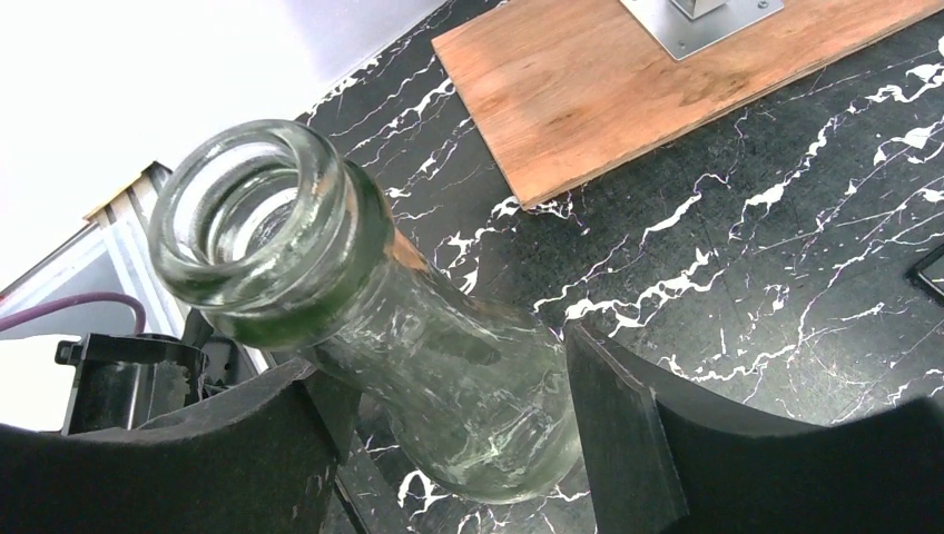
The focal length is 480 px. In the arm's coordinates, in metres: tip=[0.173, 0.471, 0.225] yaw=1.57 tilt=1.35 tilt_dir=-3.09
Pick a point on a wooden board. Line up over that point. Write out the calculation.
Wooden board: pixel (578, 95)
Where the gripper would land: (466, 333)
Gap right in the image ≈ 0.055 m
Gap up in the image ≈ 0.269 m
Image right, in the arm's axes = (cos(yaw), sin(yaw)) = (cos(1.57), sin(1.57)) = (0.001, 1.000)
Image up, in the arm's axes = (-sin(yaw), cos(yaw)) = (-1.000, 0.001)
Move = gap right × image right + gap up × image up = 0.055 × (0.001, 1.000) + 0.269 × (-1.000, 0.001) = (-0.269, 0.055) m
New position = tip + move = (0.173, 0.471) + (-0.269, 0.055) = (-0.096, 0.526) m
Distance to move = √((-0.269)² + 0.055²) = 0.275 m
Lined up to begin with (within 0.02 m)? 0.275 ≥ 0.02, so no
